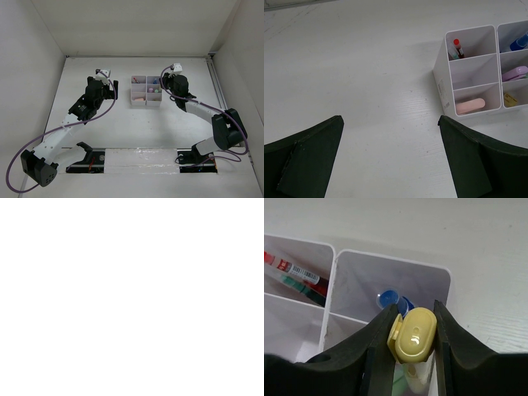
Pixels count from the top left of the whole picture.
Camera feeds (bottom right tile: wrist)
Relative to the gripper, is the red pen near x=284, y=267 on the left? yes
Please estimate how far the red pen near x=284, y=267 lies ahead of the gripper tips along its pointing axis. Roughly is fine. about 80 mm
How far is the yellow highlighter near x=413, y=338 from my fingertips? Roughly is fine. about 43 mm
